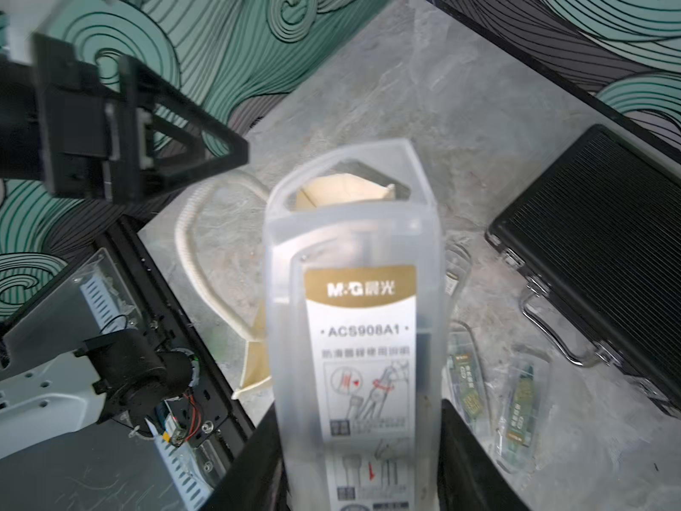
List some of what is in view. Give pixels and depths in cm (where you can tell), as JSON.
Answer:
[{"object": "bag", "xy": [340, 190]}, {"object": "black ribbed briefcase", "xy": [632, 274], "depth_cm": 33.3}]

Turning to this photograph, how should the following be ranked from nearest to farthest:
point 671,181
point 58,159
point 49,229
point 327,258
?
point 327,258, point 58,159, point 671,181, point 49,229

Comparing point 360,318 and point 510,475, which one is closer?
point 360,318

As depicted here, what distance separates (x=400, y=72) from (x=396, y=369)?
599mm

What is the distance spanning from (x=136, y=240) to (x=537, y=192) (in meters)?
0.67

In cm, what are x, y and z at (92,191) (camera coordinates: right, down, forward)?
(-12.2, -2.9, 14.8)

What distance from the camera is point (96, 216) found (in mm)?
547

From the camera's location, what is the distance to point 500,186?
44.9cm

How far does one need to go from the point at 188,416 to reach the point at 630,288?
2.009 ft

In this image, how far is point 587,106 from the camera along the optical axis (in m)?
0.46

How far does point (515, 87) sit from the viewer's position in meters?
0.49

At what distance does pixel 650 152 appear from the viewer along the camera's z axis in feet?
1.40

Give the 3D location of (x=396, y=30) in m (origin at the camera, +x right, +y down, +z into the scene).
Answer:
(0.114, -0.426, 0.571)

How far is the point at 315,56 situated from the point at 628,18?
52.8 cm

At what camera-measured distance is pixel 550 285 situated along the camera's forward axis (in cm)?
35.0

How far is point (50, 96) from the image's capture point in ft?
0.43

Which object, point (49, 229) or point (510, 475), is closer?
point (510, 475)

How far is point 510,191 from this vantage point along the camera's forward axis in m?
0.44
